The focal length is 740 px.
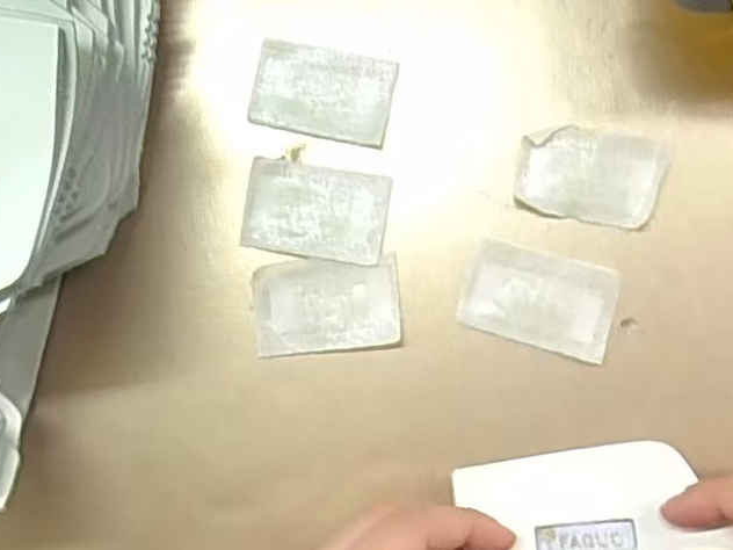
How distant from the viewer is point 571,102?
277mm

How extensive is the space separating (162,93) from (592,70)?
0.550 feet

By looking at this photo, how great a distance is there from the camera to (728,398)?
0.263 meters

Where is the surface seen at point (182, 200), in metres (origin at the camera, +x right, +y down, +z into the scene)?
(-0.072, -0.029, 0.292)

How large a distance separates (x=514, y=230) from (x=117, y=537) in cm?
19.1

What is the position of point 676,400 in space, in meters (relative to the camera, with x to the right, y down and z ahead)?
(0.112, 0.045, 0.265)

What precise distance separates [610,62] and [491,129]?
5.2cm

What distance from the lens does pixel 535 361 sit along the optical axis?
27.1 centimetres

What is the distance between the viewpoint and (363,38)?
0.951 feet

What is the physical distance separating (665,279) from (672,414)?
1.93 inches

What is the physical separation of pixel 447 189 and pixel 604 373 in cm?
8.9

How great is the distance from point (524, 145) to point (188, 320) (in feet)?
0.476

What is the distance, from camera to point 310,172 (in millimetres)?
286

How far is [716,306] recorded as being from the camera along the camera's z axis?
267 millimetres

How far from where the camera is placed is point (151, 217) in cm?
29.2

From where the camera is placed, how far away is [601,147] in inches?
10.84

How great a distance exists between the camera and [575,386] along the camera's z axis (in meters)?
0.269

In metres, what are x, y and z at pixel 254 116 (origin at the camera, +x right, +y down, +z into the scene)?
(-0.044, -0.062, 0.289)
